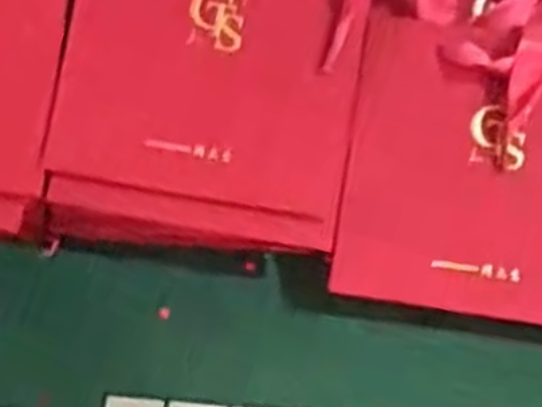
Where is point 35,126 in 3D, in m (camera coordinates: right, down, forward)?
(-0.115, -0.037, 0.451)

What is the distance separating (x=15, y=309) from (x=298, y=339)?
0.149m

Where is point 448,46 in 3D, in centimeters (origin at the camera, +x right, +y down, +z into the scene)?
(8.7, -7.7, 47.6)

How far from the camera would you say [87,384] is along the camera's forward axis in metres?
0.458

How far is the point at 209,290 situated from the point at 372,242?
0.090 meters

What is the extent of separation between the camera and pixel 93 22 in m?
0.459

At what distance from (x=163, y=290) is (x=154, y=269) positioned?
12 mm

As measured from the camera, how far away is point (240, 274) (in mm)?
495

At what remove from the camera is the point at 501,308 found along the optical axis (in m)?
0.468

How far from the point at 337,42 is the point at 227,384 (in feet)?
0.593

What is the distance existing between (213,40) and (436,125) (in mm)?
117

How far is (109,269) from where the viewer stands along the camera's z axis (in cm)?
48.2

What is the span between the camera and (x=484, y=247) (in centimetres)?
46.9

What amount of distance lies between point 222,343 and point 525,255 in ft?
0.518

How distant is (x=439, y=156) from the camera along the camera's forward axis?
1.541ft

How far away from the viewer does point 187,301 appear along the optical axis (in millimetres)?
486

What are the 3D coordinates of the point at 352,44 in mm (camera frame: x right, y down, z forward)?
(39, -76, 463)

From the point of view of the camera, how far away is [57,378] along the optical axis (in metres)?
0.458
